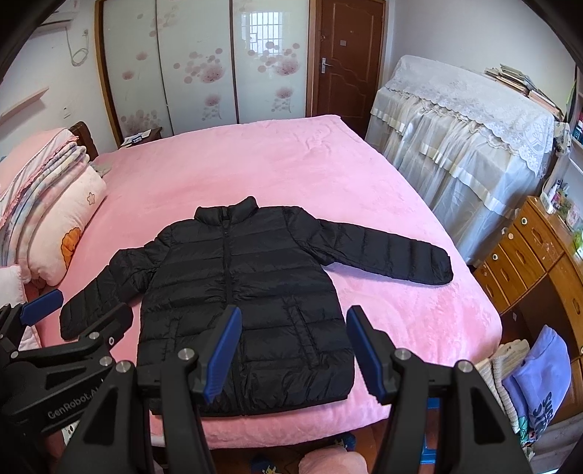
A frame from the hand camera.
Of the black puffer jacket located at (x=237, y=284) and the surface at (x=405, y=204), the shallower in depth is the black puffer jacket located at (x=237, y=284).
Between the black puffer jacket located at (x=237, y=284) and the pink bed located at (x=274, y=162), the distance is 67 cm.
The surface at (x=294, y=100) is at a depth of 210 cm.
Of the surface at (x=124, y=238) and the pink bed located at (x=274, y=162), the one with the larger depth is the pink bed located at (x=274, y=162).
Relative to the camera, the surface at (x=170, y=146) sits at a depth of 128 cm.
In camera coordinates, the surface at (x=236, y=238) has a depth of 63 cm.
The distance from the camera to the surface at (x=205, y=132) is 139 cm.
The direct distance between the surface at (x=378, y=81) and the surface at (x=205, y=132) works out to 274 cm.
